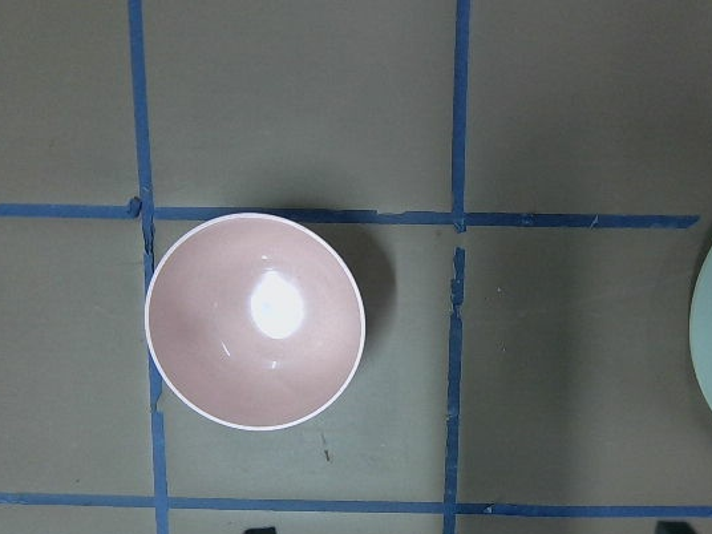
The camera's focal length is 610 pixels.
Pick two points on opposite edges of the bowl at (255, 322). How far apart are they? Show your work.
True span: about 14.8 cm
Edge pixels: (255, 213), (255, 429)
Span in pixels = 429 - 213 = 216 px
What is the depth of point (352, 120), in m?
0.458
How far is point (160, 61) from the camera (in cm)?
45.2
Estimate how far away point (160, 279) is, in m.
0.414
